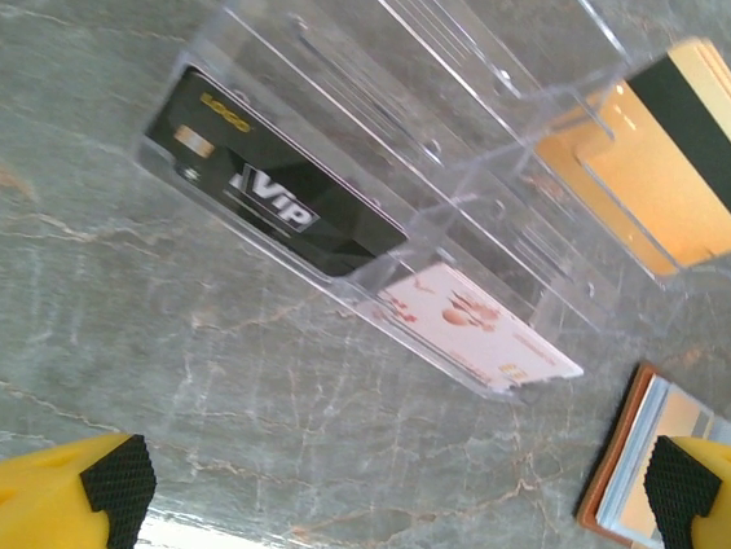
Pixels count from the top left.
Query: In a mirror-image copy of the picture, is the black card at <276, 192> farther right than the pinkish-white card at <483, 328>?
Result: yes
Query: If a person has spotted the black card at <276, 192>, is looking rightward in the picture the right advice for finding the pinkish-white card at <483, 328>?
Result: yes
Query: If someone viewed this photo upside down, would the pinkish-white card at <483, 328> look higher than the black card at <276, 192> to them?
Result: yes
